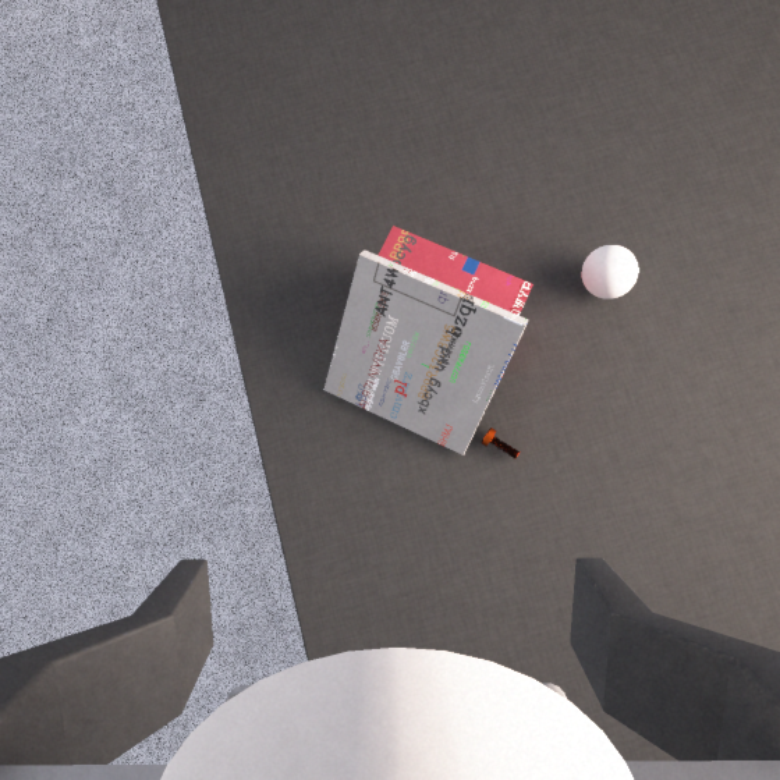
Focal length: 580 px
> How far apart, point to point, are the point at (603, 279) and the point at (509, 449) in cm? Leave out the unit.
15.2
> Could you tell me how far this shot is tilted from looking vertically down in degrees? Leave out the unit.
12
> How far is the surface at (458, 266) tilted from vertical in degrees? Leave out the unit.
90
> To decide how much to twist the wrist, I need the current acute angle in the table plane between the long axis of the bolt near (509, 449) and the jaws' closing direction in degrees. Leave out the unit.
34
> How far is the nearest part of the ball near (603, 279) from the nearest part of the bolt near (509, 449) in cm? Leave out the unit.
13.6
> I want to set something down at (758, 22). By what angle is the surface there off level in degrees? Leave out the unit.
0
